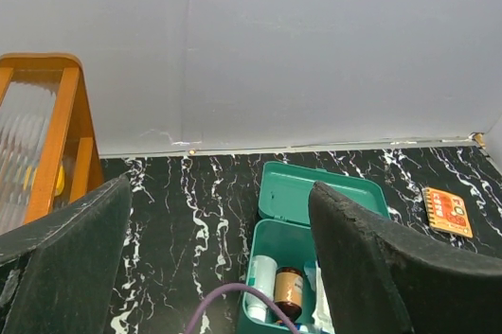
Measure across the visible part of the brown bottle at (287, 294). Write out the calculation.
True span ≈ 4.0 cm
Edges: (275, 294), (301, 295)
Span in the image = sqrt((301 - 275)^2 + (295 - 294)^2) = 26 px
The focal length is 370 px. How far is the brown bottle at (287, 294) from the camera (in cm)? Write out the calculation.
Depth = focal length * true span / span in the image = 370 * 4.0 / 26 = 56.9 cm
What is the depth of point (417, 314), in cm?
6.6
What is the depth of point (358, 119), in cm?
86.2
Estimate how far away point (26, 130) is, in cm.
50.1
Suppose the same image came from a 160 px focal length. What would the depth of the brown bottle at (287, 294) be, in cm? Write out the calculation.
Depth = focal length * true span / span in the image = 160 * 4.0 / 26 = 24.6 cm
